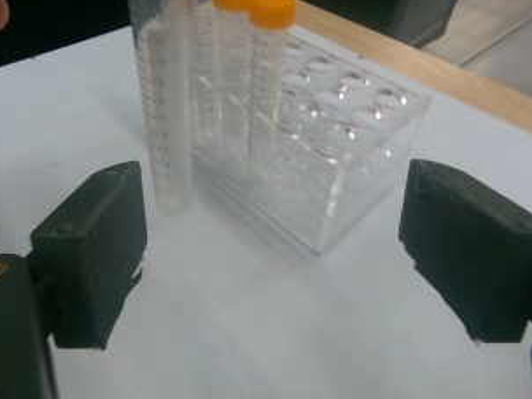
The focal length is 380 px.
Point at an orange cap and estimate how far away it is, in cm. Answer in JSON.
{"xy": [273, 0], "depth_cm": 16.5}
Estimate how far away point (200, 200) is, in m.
0.244
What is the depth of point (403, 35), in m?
1.503
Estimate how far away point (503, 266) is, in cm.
7.1
